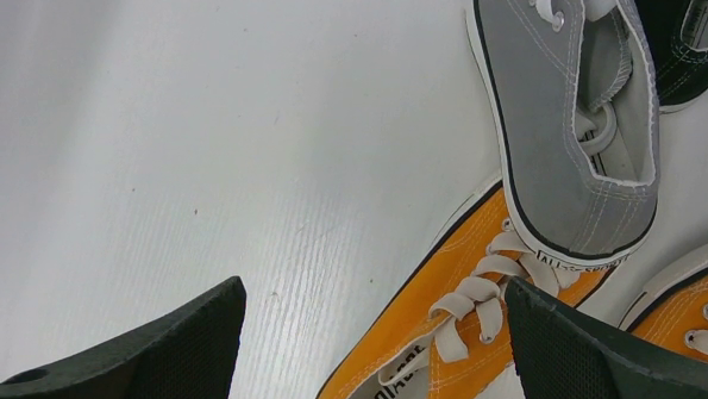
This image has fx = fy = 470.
Scanning the picture right to left like Arabic text, which would you reach first, the grey shoe at [566, 75] or the orange shoe at [437, 345]? The grey shoe.
Tallying items from right to left across the image, does the grey shoe at [566, 75] get tallied before the orange shoe at [437, 345]? Yes.
If you read the image row by row starting at the top edge, which of the orange shoe at [437, 345] or the grey shoe at [566, 75] comes up first? The grey shoe.
